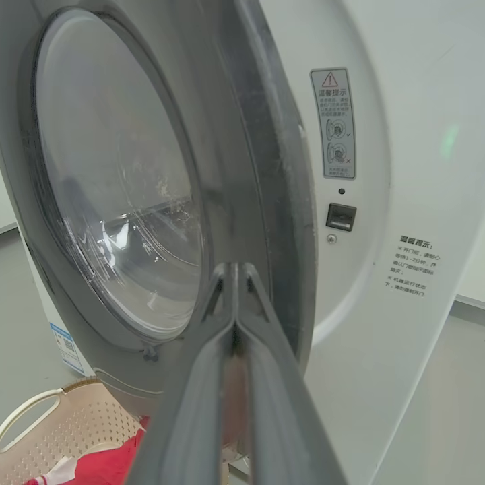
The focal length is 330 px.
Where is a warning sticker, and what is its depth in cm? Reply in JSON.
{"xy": [333, 121], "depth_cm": 24.3}
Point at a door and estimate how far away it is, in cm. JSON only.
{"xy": [262, 201], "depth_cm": 12.8}
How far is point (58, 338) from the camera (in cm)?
62.5
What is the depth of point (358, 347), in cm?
29.4
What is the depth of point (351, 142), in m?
0.242
